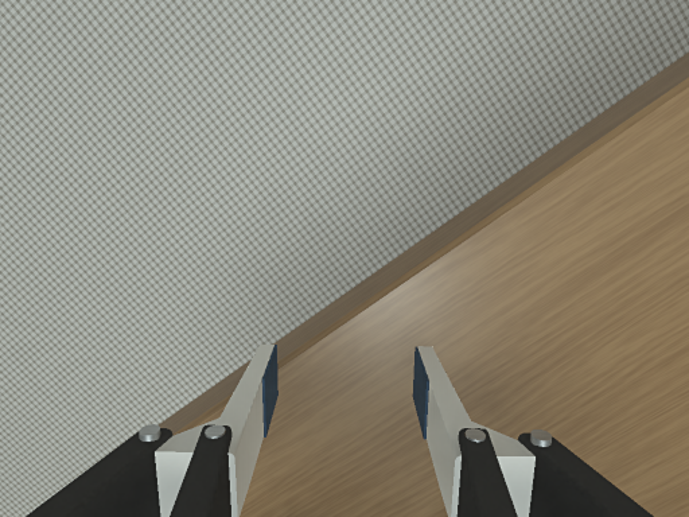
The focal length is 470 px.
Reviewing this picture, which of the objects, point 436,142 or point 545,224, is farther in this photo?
point 436,142

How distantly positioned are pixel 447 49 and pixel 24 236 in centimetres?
106.0

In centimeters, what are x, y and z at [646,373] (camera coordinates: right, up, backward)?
(11.1, -4.2, -17.3)

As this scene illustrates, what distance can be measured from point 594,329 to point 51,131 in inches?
47.28

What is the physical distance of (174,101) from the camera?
1.032 meters

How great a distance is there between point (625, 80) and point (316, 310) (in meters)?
0.845

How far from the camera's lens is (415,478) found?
0.614 ft

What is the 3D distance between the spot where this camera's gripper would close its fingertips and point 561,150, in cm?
11.1

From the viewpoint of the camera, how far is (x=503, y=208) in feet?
0.526

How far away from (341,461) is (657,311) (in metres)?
0.129

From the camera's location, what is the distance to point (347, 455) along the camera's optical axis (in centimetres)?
18.5

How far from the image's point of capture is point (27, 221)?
3.646 feet

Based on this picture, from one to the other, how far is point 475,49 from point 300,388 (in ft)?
3.246

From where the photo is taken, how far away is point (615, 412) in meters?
0.177

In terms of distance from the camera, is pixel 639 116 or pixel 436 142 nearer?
pixel 639 116

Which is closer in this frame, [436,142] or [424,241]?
[424,241]

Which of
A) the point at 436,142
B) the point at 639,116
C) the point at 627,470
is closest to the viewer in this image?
the point at 639,116

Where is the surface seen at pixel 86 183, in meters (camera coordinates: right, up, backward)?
(-0.594, 0.172, -1.084)

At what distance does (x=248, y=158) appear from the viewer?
3.474 feet

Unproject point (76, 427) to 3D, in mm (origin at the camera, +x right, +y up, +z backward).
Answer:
(-715, -450, -1252)

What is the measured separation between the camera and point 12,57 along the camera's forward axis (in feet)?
3.341

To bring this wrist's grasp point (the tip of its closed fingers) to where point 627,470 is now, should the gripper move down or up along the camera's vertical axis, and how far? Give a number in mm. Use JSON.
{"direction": "down", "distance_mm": 43}

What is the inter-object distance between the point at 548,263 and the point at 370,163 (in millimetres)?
916

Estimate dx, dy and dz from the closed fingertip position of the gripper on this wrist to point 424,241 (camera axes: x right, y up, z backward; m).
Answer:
(0.031, 0.046, -0.021)

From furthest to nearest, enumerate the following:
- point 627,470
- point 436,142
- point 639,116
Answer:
point 436,142, point 627,470, point 639,116

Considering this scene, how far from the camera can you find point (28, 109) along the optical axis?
1046 millimetres
